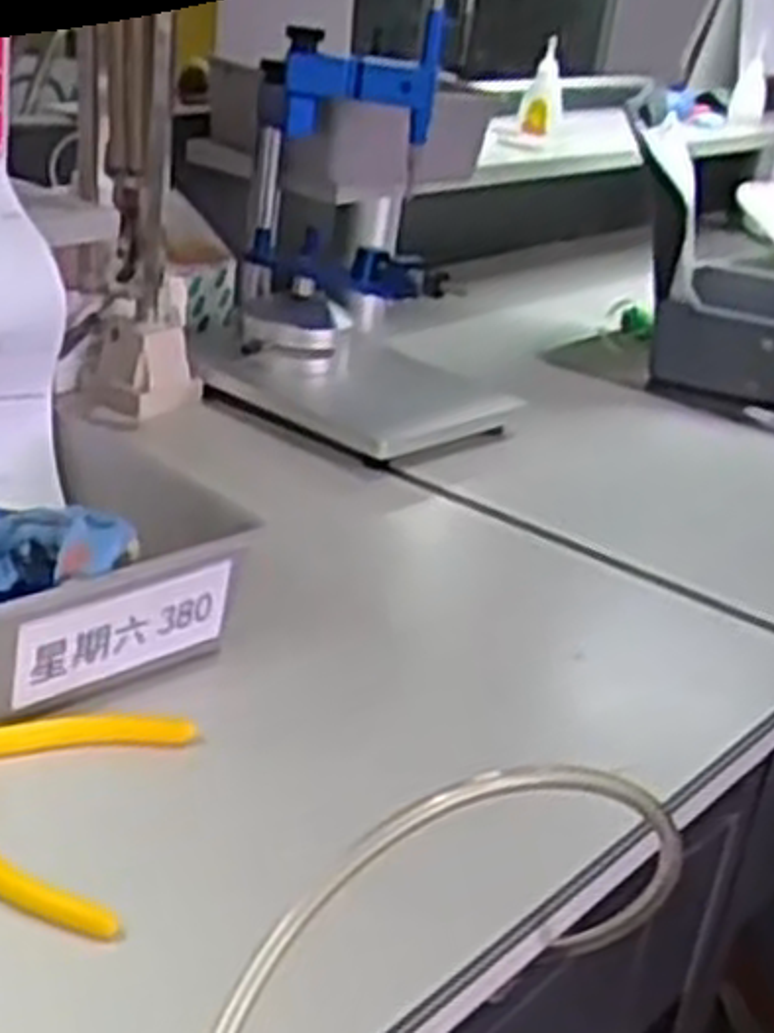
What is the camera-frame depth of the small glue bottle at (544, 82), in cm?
132.5
